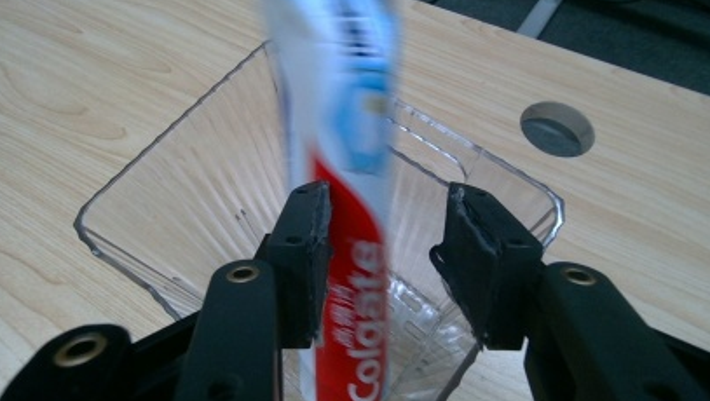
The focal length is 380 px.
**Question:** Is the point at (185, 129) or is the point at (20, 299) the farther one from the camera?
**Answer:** The point at (185, 129) is the farther one.

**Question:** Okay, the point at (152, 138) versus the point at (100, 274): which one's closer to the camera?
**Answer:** It looks like the point at (100, 274) is nearer.

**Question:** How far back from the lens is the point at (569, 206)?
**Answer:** It's about 0.230 m away.

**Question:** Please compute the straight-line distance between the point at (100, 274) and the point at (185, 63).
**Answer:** It comes to 0.170 m.

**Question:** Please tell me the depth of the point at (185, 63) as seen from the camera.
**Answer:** 0.294 m, roughly.

